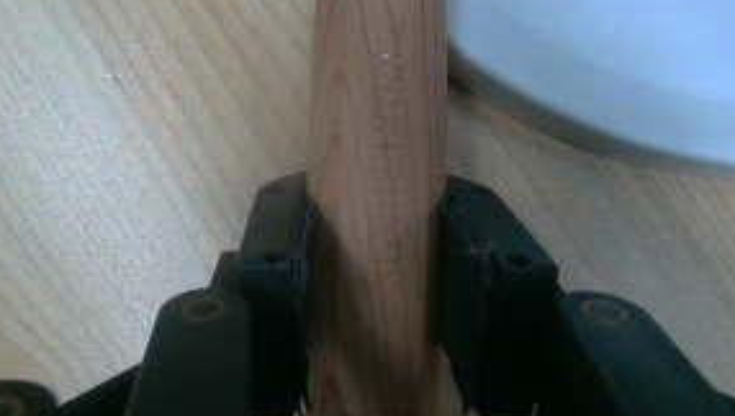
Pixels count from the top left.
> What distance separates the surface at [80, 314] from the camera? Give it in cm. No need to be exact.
Around 11 cm.
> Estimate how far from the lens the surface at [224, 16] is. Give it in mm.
Looks like 117 mm.
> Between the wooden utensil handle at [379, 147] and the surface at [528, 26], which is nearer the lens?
The closer one is the wooden utensil handle at [379, 147].
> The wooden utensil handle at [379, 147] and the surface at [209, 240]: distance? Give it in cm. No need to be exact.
It comes to 5 cm.
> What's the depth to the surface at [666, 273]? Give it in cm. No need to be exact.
The surface at [666, 273] sits about 12 cm away.
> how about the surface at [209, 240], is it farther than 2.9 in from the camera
Yes.
